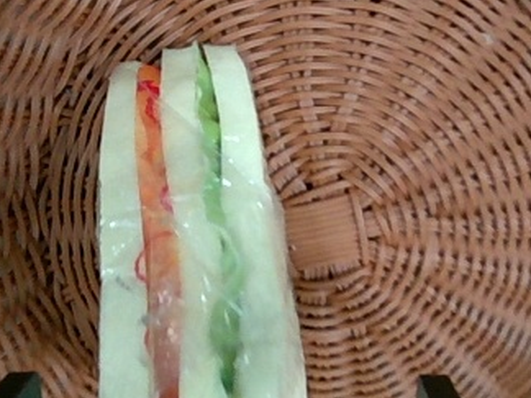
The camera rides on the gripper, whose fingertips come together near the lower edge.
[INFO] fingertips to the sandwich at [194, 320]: 2 cm.
